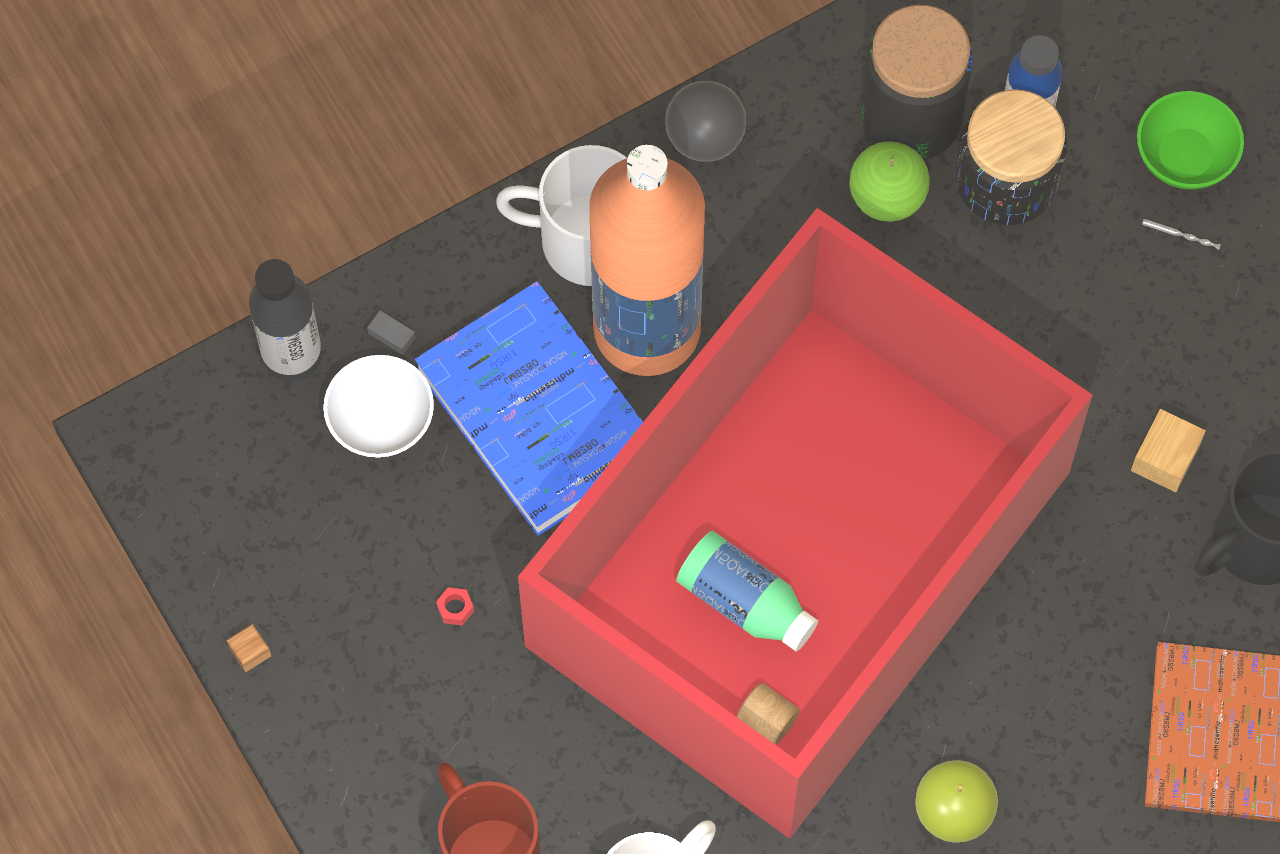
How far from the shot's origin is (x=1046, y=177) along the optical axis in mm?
3026

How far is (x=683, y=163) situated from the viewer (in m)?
3.116

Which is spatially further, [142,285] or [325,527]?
[142,285]

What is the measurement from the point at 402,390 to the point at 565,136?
3.209 feet

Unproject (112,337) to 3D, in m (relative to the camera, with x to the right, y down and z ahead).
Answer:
(-0.547, -0.093, 3.884)

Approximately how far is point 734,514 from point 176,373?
1.540ft

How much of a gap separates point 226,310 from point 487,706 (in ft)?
3.463

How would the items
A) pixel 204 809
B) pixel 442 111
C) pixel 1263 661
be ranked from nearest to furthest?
pixel 1263 661
pixel 204 809
pixel 442 111

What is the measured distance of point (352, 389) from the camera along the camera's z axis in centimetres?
303.3

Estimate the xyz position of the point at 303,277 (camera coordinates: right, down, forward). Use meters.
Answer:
(-0.351, -0.156, 3.908)

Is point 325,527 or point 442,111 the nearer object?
point 325,527

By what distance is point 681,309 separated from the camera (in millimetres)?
2942

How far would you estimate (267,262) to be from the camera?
114.63 inches

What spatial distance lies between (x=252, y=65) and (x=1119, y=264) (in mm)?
1247

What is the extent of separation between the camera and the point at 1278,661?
294.6 cm

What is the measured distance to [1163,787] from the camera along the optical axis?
9.544 feet

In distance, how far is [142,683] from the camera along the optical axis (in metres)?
3.747
